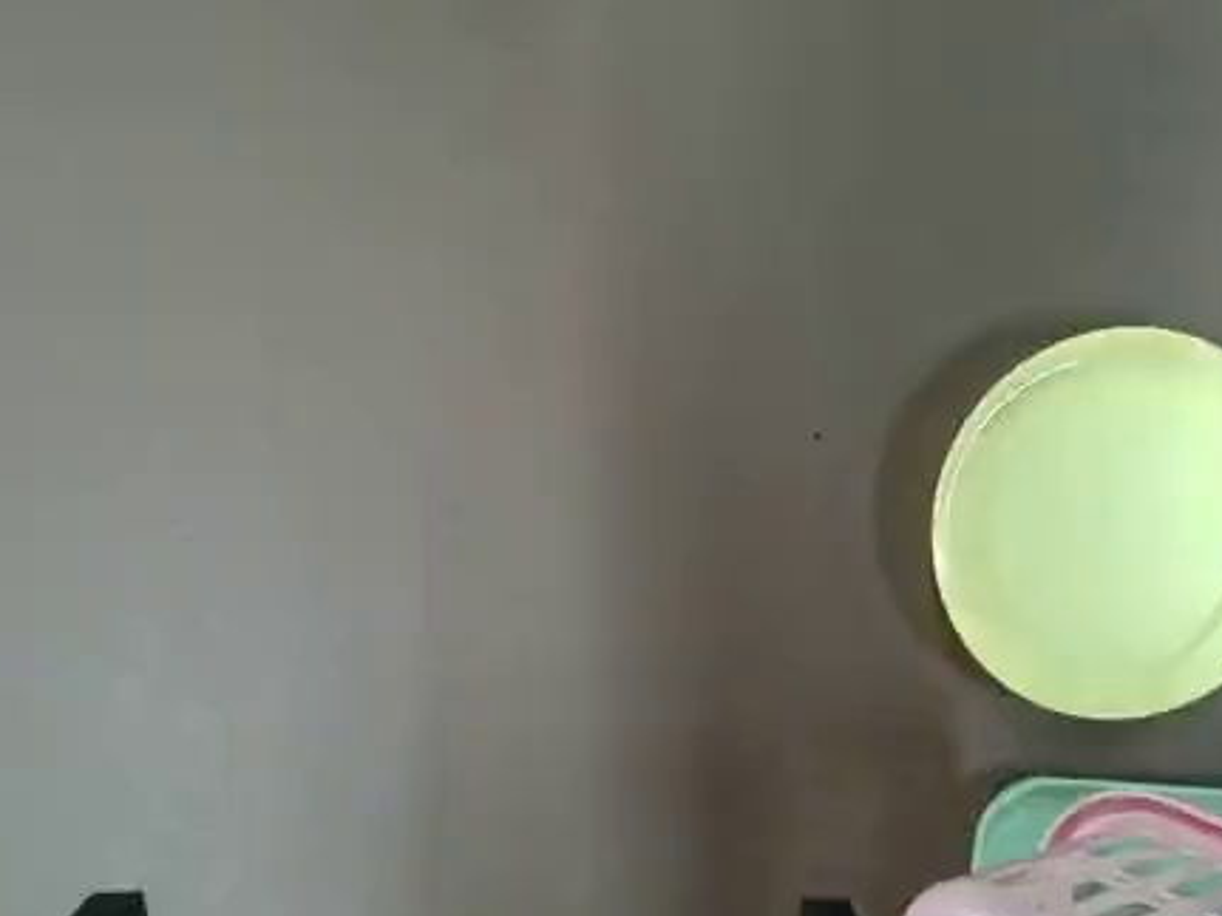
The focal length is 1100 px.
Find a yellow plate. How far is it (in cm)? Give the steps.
Location: (1121, 528)
Opposite edges: (1124, 330), (1124, 716)
Apparent size = 716 − 330 = 386 px
Physical size ≈ 18.4 cm
Distance from the camera = focal length × physical size / apparent size = 1100 × 18.4 / 386 = 52.4 cm
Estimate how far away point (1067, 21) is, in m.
0.51
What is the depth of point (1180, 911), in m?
0.31
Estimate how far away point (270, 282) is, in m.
0.51
